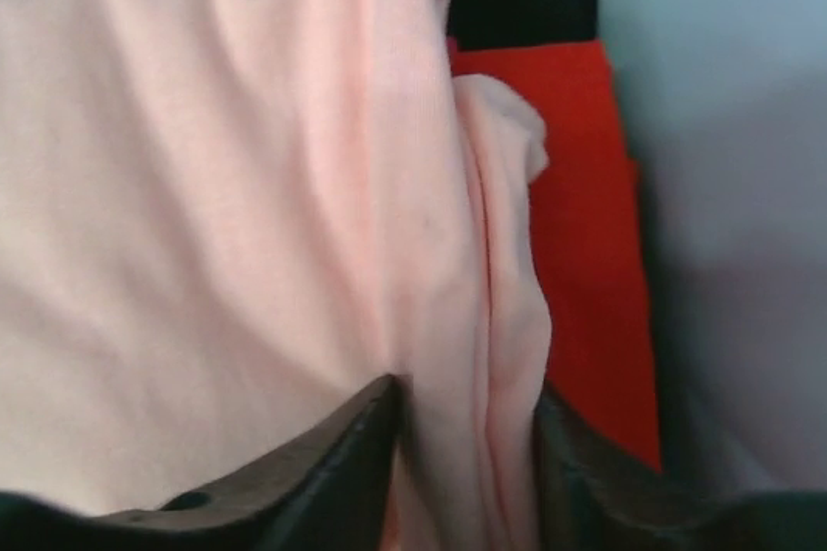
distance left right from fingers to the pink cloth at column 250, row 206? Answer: Left by 0.054 m
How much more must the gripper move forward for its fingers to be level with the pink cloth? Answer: 0.039 m
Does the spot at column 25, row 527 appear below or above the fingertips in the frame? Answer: Below
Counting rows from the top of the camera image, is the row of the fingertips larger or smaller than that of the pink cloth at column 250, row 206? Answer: Larger
